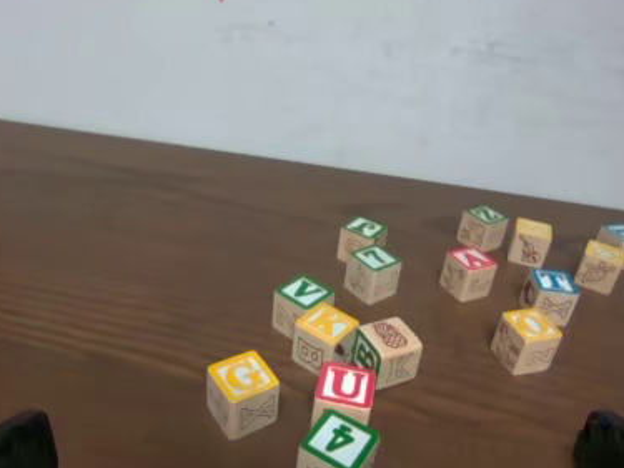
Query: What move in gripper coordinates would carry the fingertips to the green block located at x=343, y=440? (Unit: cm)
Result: 1.6 centimetres right, 12.6 centimetres down and 12.4 centimetres forward
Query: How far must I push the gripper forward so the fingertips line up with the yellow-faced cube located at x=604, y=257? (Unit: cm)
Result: 32.2 centimetres
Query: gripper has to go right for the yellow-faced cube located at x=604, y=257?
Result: yep
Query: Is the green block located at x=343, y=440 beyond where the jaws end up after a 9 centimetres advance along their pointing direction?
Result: yep
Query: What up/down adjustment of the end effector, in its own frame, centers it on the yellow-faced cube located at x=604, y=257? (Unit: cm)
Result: 12.6 centimetres down
